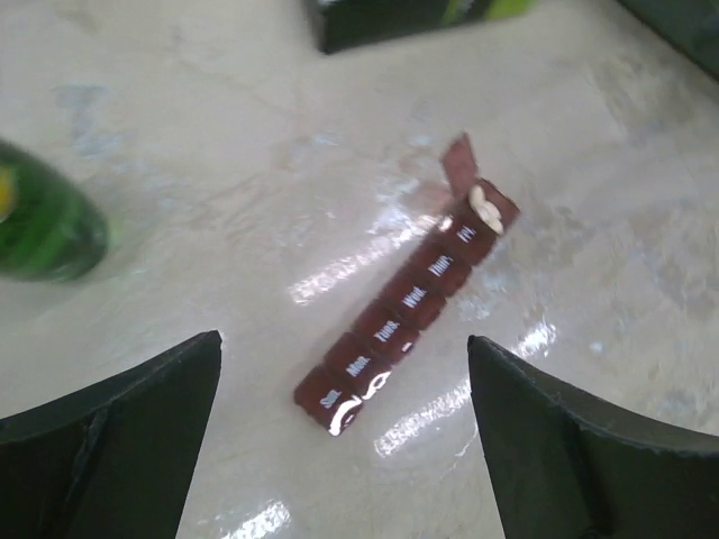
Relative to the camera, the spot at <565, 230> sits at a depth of 34 centimetres.
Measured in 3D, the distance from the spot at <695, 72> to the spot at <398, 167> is 28 centimetres.
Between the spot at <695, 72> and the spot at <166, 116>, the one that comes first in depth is the spot at <166, 116>.
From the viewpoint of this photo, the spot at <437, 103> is 34 centimetres away.
